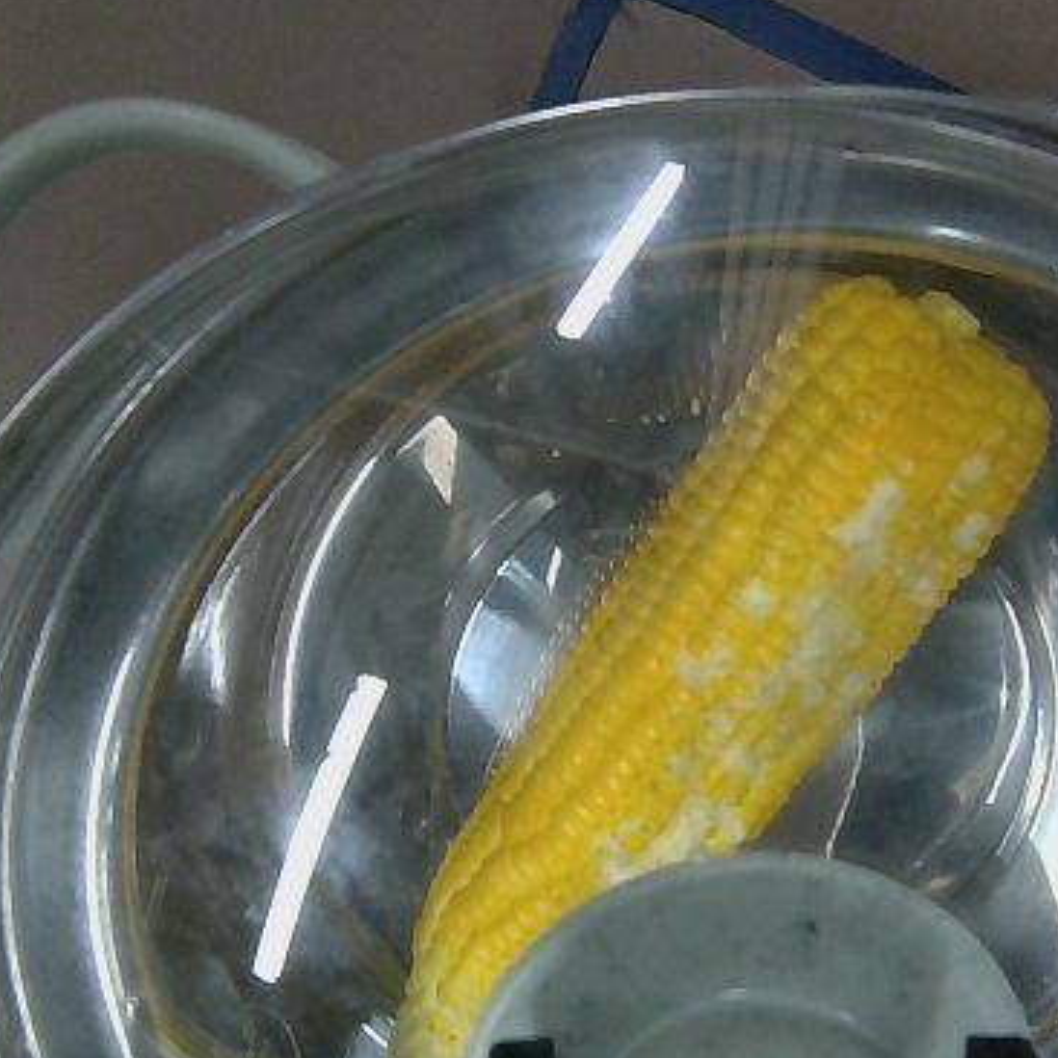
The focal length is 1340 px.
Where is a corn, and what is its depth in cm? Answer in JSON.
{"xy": [874, 455], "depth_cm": 21.6}
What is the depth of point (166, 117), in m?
0.175
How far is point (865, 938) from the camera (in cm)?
15.1
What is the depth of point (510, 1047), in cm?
15.0
